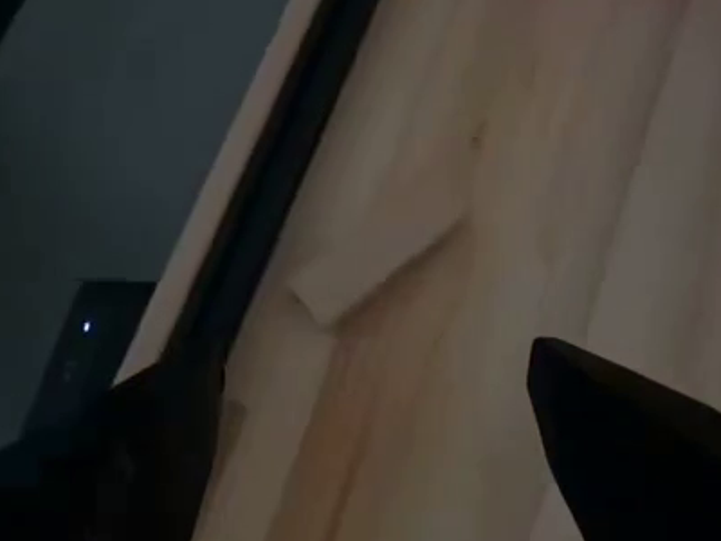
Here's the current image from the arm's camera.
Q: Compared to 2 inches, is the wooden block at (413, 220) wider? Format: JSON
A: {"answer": false}
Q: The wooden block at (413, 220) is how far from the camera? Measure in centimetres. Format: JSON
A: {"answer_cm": 24.2}
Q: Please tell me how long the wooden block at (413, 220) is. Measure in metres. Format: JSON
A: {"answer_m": 0.080}
